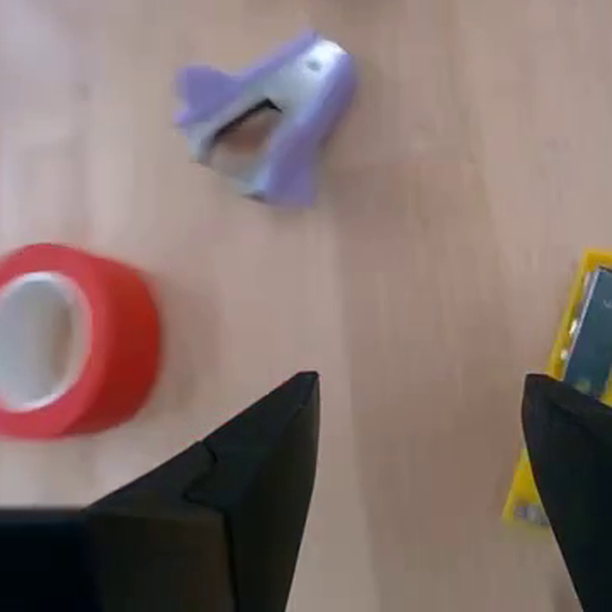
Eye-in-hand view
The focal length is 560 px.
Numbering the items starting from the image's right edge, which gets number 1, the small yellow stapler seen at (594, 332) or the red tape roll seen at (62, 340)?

the small yellow stapler

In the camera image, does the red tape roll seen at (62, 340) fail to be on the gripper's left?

no

